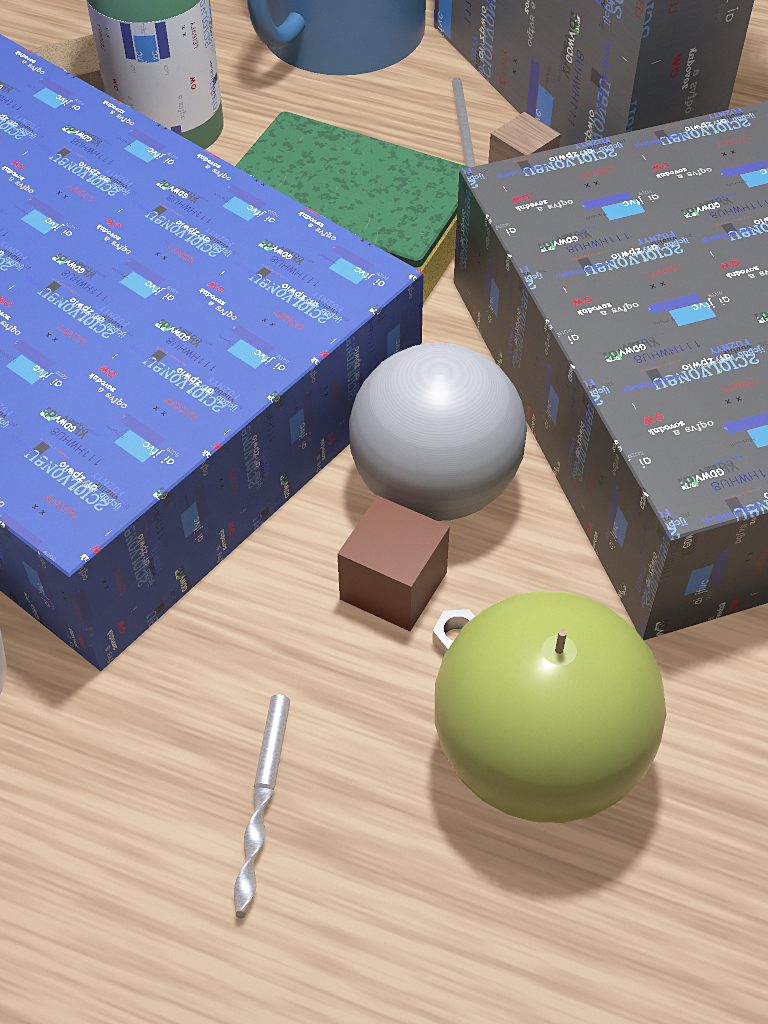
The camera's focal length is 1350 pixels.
Question: So how far away from us is the cube at 393,562 in this picture? Use a full sentence.
Answer: The camera is separated from the cube at 393,562 by 19 inches.

Question: How far would I have to move to get from the ball at 438,430 to the cube at 393,562 in a straight line? Use a full sentence.
Answer: Between the ball at 438,430 and the cube at 393,562, the distance is 2 inches.

Question: From where this photo was taken, how far away is the surface at 484,175? Use a full sentence.
Answer: From where the picture was taken, the surface at 484,175 is about 22 inches away.

Question: What distance separates the surface at 58,412 from the surface at 484,175? Use a full sentence.
Answer: The straight-line distance between the surface at 58,412 and the surface at 484,175 is 8 inches.

Question: Give me the range from the camera to the ball at 438,430. Use a full sentence.
Answer: From where the picture was taken, the ball at 438,430 is about 19 inches away.

